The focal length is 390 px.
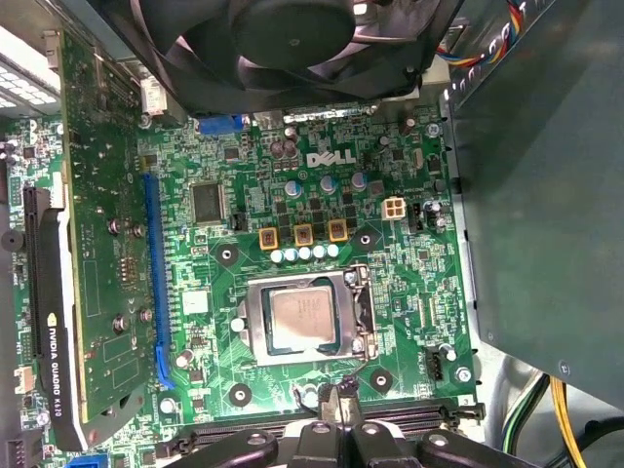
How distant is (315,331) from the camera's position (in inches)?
7.92

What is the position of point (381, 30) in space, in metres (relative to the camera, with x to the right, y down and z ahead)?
(0.027, -0.079, 0.145)

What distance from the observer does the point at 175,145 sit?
0.699 ft

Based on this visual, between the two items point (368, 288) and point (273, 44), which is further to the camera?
point (368, 288)

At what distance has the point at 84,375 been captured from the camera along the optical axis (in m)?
0.136

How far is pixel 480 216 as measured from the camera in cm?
19.8

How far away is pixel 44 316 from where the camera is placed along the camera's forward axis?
138 mm

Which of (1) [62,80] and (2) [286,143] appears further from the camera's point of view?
(2) [286,143]

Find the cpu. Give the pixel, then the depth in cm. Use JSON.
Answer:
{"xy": [304, 320], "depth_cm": 20.1}

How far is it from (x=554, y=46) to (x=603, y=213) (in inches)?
2.27

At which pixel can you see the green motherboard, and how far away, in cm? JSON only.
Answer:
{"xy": [390, 292], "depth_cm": 20.7}

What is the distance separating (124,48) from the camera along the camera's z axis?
16.7cm

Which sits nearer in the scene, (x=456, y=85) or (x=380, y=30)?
(x=380, y=30)

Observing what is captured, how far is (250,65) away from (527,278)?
0.141 m

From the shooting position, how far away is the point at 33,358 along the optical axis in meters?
0.196

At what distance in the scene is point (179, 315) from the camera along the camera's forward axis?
0.682 ft

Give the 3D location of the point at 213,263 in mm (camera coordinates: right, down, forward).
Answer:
(-53, 13, 209)

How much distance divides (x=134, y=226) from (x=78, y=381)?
0.241 feet

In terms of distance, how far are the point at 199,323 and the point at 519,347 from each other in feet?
0.515
